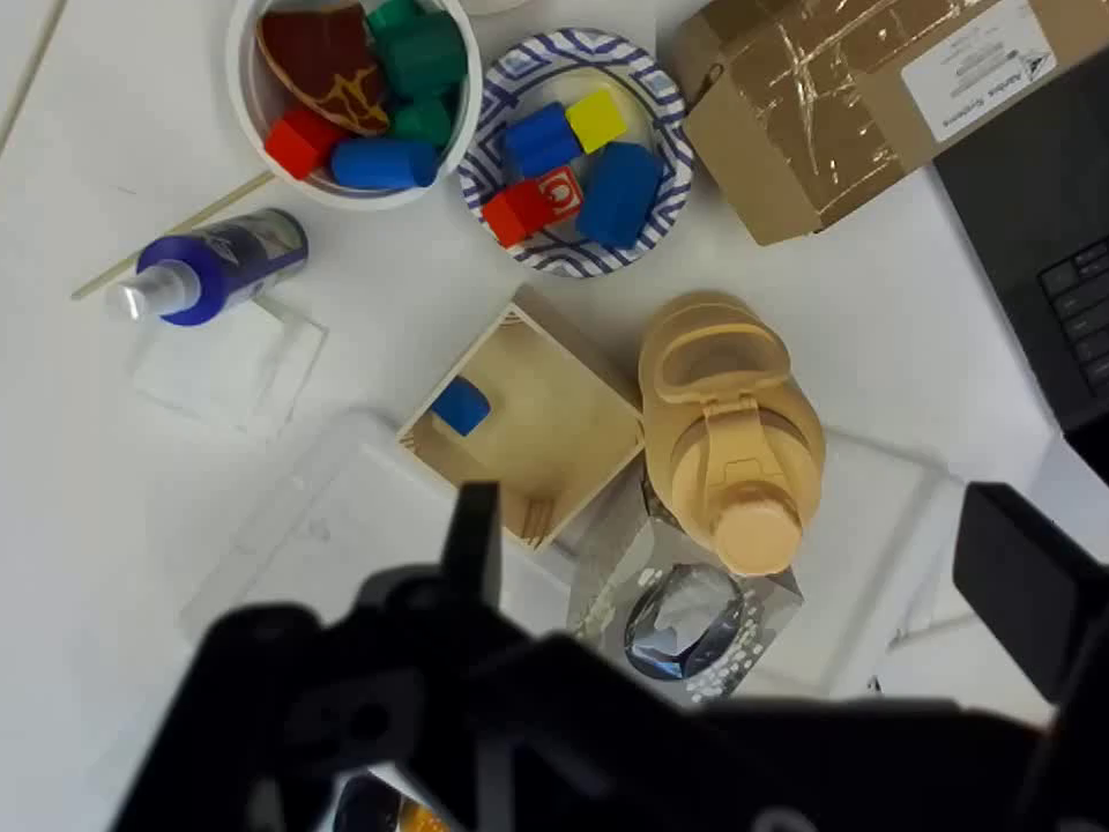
Question: how wide the blue block @ (625, 171) is? Tell me briefly.
Answer: Probably around 44 millimeters.

Question: Tell me how far it is between the small wooden box @ (558, 437) and the blue block @ (625, 171). Tell me briefly.
Answer: Estimated: 200 millimeters.

Question: Work out which of the small wooden box and the blue block @ (625, 171) is closer to the camera. Tell me briefly.
Answer: Going with the blue block.

Question: So how long's the blue block @ (625, 171)? Tell me briefly.
Answer: I'd say 66 millimeters.

